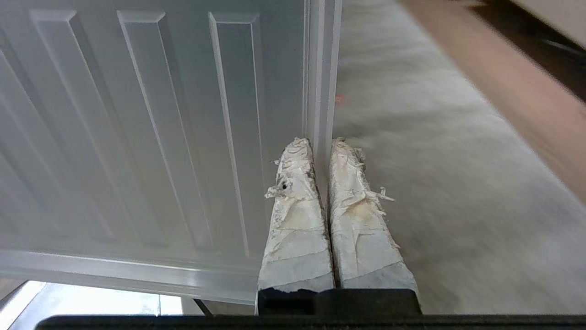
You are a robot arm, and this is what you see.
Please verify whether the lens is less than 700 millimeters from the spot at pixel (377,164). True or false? False
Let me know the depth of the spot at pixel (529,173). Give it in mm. 827
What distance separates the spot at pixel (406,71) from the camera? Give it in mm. 1129
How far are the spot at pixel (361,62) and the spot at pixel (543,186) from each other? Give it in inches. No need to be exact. 29
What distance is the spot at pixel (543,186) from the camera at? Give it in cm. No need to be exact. 80
